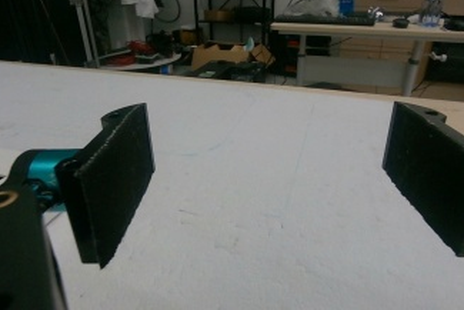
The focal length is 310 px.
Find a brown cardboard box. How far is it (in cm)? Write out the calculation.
Pixel: (213, 50)
Opposite edges: (194, 56), (269, 51)
Span in pixels = sqrt((269 - 194)^2 + (56 - 51)^2) = 75 px
Physical span ≈ 66.7 cm
Depth = focal length * physical span / span in pixels = 310 * 66.7 / 75 = 275.7 cm
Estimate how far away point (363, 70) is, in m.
1.790
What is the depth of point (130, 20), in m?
2.855
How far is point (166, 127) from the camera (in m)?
0.315
